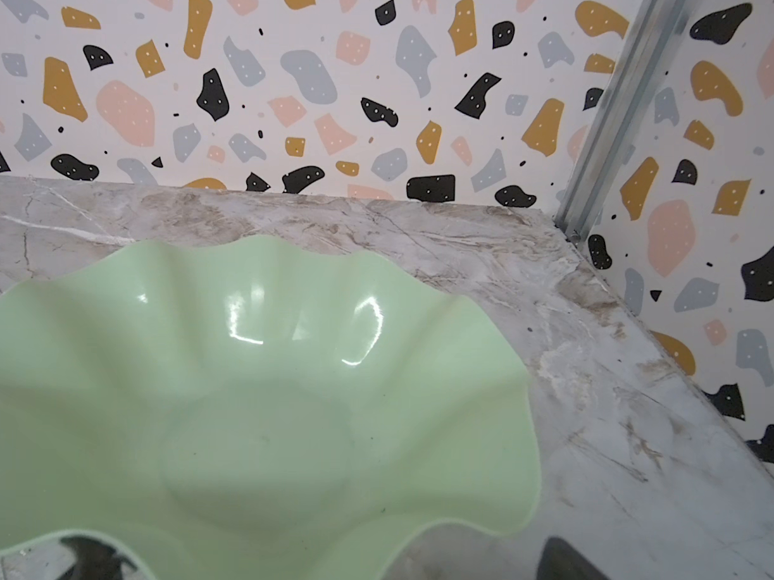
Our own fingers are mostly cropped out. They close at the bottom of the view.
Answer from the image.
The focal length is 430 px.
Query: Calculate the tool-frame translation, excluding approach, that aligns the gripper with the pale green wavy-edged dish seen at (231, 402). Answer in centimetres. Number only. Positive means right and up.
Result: [-5.6, -5.5]
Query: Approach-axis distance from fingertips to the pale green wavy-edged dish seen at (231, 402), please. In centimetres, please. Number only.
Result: 12.9
